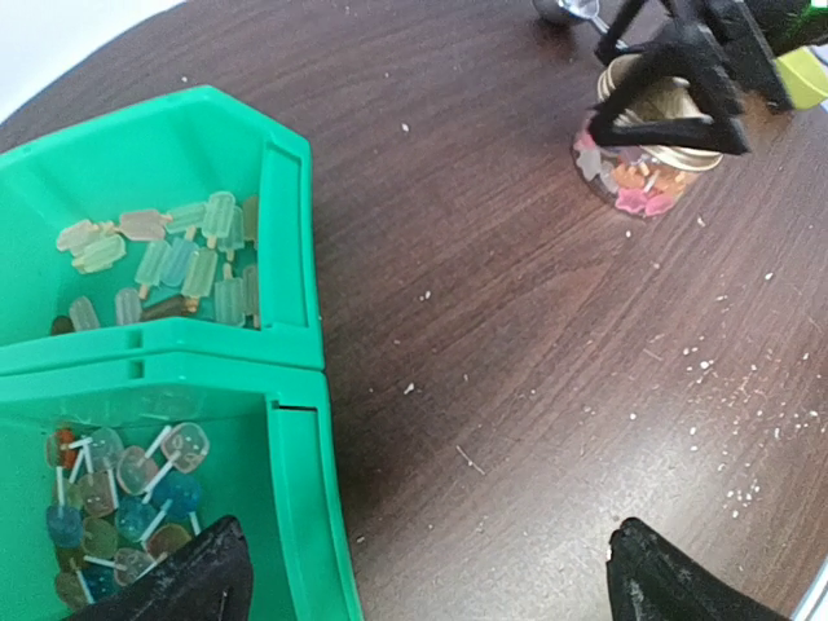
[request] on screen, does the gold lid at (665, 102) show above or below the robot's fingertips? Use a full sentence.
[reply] In the frame, the gold lid at (665, 102) is above the robot's fingertips.
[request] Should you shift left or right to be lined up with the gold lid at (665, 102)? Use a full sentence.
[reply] To line up with the gold lid at (665, 102), the gripper must shift right.
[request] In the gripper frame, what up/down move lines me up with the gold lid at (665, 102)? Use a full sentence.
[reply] The up/down move of the end effector in its own frame that lines it up with the gold lid at (665, 102) is 4.5 inches up.
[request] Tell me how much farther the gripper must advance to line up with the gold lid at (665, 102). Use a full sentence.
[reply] The axial distance from the jaws to the gold lid at (665, 102) is 5.8 inches.
